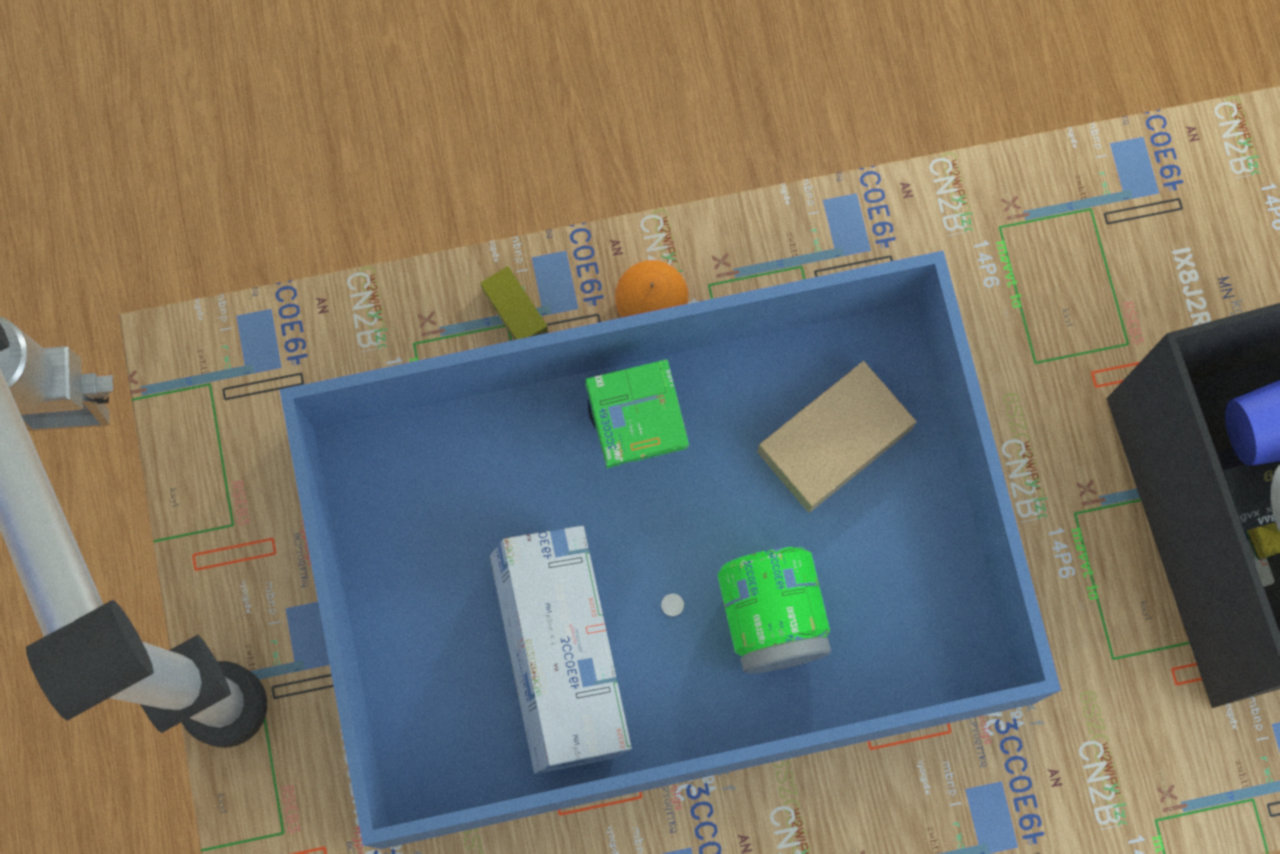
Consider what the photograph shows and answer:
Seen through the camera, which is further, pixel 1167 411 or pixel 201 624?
pixel 201 624

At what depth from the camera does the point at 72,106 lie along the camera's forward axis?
2.783 m

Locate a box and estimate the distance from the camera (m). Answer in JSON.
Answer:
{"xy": [559, 649], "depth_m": 1.742}

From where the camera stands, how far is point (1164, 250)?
6.265 ft

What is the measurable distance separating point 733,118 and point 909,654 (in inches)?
45.65

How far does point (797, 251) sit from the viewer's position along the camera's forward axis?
1.909 metres

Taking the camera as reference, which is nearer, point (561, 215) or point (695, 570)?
point (695, 570)

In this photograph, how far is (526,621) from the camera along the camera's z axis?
1741mm

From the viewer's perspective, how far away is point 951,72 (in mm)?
2796

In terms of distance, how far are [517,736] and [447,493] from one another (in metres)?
0.233

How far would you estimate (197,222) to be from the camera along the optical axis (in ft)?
9.003

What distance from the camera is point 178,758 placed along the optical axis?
2.575 m

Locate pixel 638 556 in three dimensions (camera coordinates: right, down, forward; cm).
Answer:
(-0.1, 11.9, 183.7)

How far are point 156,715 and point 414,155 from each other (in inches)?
52.04

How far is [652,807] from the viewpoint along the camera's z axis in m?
1.788

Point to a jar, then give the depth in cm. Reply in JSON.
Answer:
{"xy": [775, 609], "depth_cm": 174.0}

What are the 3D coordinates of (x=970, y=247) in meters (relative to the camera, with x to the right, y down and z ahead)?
(0.315, -0.171, 1.910)

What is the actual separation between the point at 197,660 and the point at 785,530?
0.553 metres

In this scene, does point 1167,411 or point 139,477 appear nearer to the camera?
point 1167,411
